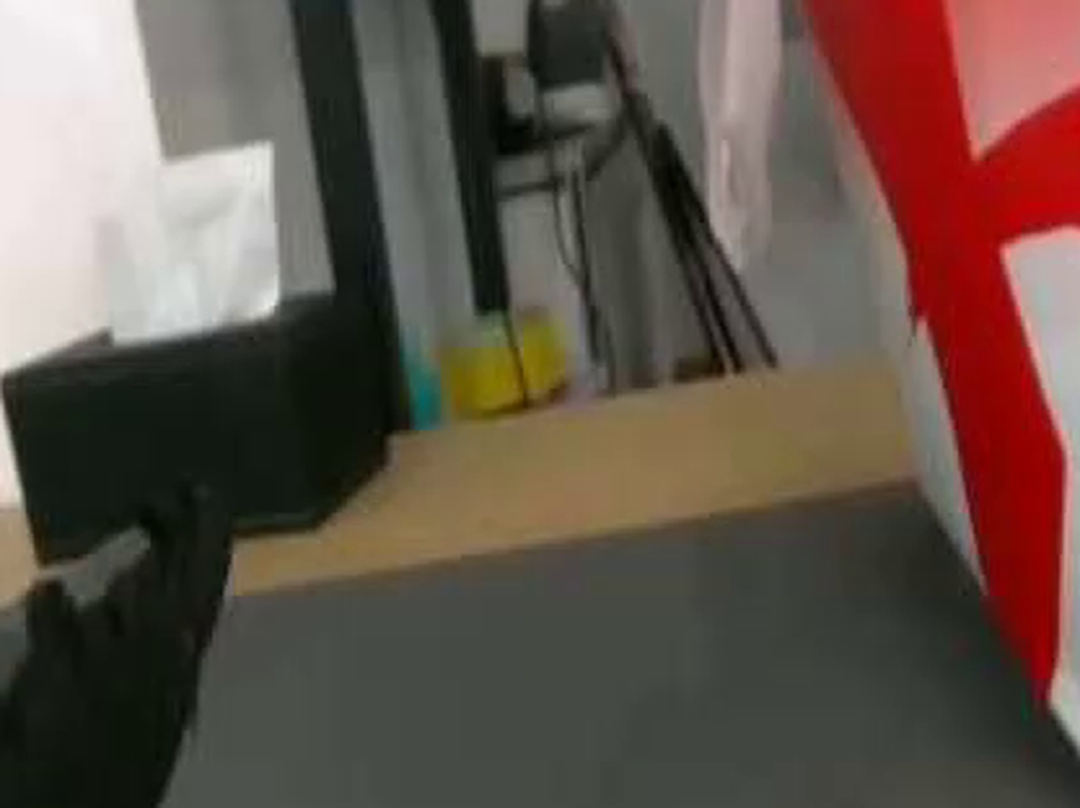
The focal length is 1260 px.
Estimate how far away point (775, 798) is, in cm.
42.7
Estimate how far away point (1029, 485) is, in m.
0.369
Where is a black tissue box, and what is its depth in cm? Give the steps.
Pixel: (262, 413)
Edge pixels: (17, 466), (384, 396)
Size in pixels = √((384 − 17)² + (466 − 396)²) = 374 px
Actual size ≈ 23.0 cm
Depth = focal length × actual size ÷ size in pixels = 1260 × 23.0 ÷ 374 = 77.5 cm
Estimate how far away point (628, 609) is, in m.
0.575
